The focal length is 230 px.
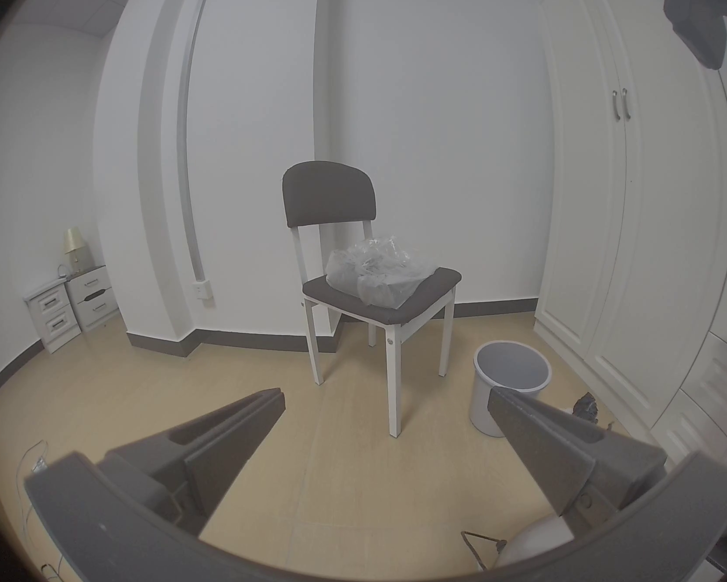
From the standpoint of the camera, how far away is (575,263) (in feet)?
2.278

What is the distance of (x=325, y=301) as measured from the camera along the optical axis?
0.599 meters

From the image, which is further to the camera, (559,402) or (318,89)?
(318,89)

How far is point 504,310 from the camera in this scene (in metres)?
1.226

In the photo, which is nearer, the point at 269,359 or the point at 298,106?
the point at 298,106

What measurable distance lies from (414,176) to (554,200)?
0.683 meters

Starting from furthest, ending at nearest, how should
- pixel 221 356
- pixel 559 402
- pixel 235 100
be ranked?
pixel 221 356 > pixel 235 100 > pixel 559 402

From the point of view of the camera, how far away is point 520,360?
0.610 m

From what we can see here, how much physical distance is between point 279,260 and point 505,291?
1.229 m

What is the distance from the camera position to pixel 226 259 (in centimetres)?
93.5

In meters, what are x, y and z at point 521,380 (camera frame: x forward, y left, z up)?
(0.610, -0.510, -0.304)

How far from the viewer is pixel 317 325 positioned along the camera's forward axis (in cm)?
101.3

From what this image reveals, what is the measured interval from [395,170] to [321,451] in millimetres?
1165

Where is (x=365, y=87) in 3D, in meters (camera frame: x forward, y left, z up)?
(0.838, 0.009, 0.971)

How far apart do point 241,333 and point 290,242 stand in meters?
0.548

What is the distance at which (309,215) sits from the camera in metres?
0.647

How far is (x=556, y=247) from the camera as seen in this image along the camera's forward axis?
0.808 metres

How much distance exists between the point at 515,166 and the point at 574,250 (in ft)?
1.778

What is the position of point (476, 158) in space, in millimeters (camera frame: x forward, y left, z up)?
(927, -555, 660)

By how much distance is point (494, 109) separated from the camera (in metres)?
0.813

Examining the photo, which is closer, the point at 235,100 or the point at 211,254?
the point at 235,100

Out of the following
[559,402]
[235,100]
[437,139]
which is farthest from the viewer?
[437,139]

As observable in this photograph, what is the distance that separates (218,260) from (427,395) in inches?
41.36
